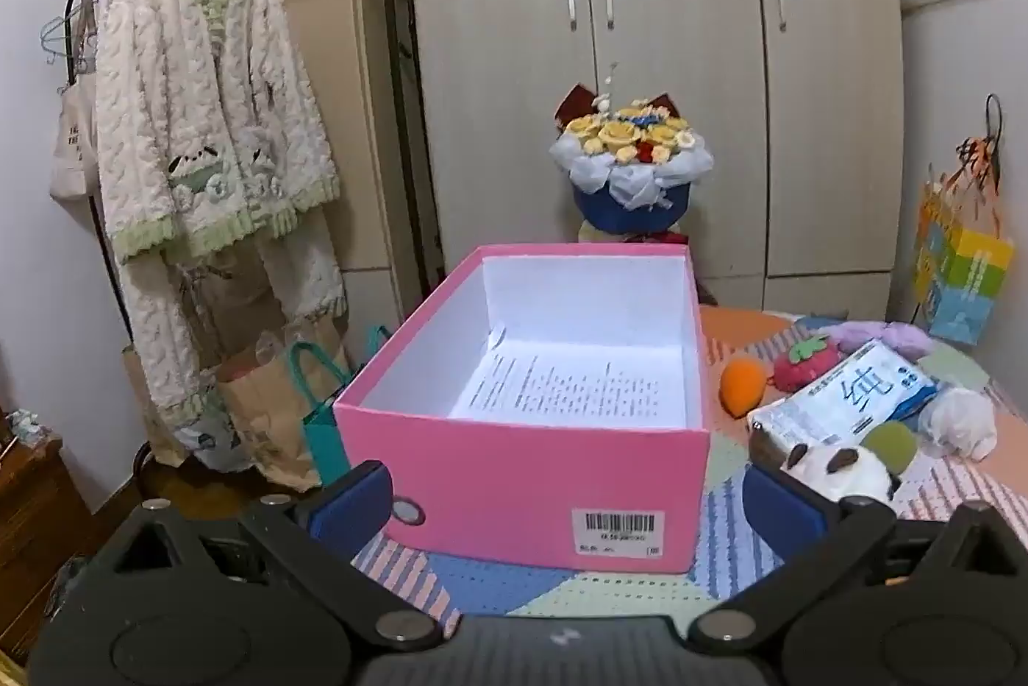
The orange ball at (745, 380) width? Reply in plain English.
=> It measures about 3.9 cm.
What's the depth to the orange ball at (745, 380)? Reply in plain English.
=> 43.1 cm.
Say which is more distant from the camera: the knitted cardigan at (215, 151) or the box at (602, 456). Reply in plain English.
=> Probably the knitted cardigan.
